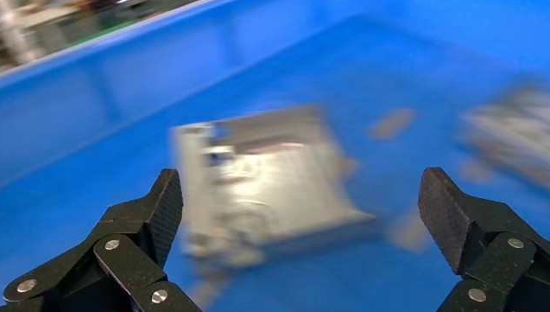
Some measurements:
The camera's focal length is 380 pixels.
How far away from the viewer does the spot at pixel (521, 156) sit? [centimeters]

approximately 28.0 centimeters

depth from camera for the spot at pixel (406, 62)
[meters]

approximately 0.407 meters

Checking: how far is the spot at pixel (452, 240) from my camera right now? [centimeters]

approximately 12.9 centimeters

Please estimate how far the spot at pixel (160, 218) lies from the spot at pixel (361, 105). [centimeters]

approximately 26.8 centimeters

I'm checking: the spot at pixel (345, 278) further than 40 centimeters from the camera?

no

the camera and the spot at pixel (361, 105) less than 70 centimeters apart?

yes

